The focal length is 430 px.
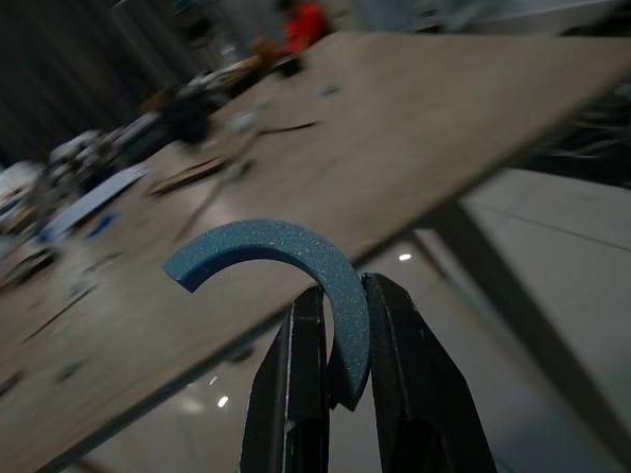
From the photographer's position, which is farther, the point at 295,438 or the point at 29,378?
the point at 29,378

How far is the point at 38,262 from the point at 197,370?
0.67 meters

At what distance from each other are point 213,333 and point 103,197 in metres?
0.73

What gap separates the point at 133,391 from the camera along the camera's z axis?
0.35m

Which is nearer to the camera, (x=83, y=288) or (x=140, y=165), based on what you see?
(x=83, y=288)

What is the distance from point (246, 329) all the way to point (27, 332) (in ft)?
1.45

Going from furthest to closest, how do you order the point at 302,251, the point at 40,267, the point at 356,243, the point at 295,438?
1. the point at 40,267
2. the point at 356,243
3. the point at 302,251
4. the point at 295,438

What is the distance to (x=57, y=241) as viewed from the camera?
0.89 meters

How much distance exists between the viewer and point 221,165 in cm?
69.6

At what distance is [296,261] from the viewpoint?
0.351 ft

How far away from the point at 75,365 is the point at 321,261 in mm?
441

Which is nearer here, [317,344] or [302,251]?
[317,344]

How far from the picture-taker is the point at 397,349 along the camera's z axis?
7.8cm

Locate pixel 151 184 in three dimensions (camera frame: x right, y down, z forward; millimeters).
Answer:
(-323, -102, 849)

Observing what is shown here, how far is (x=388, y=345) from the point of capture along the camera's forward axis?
0.08 m

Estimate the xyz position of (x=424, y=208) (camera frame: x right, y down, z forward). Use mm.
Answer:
(87, -22, 347)

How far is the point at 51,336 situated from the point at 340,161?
0.42 m

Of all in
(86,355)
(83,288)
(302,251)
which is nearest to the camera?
(302,251)

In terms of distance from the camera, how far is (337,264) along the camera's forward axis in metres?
0.10

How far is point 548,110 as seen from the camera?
14.07 inches

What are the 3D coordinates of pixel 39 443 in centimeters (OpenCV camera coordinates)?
(-23.6, 17.7, 36.8)

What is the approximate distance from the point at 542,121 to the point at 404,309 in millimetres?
327

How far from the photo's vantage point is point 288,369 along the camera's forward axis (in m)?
0.08
